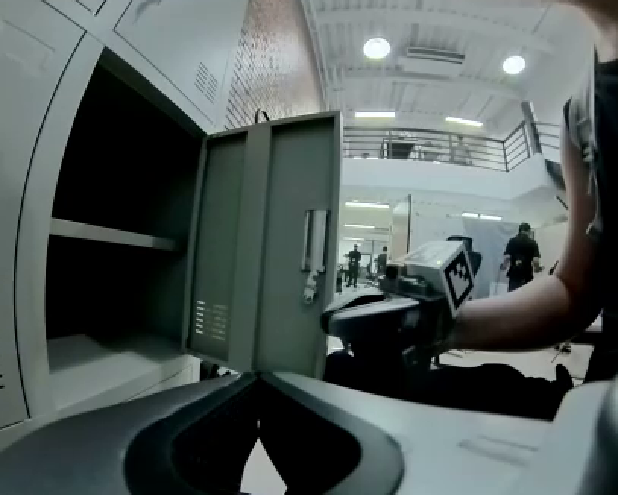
From the look of it, the surface at (x=296, y=196) is 39 cm from the camera.
As the crow flies, the surface at (x=296, y=196) to the surface at (x=293, y=278) is 14 cm.
The z-distance from the camera to the surface at (x=217, y=271) is 41 cm.
The distance between the camera and the surface at (x=293, y=278) comes out to 38 cm.
The camera sees the surface at (x=258, y=160) at a depth of 40 cm.
The distance separating the surface at (x=258, y=160) and the surface at (x=283, y=334) is roughly 32 cm.
The surface at (x=202, y=290) lies at roughly 41 cm from the camera.
The camera is separated from the surface at (x=325, y=195) by 38 cm.
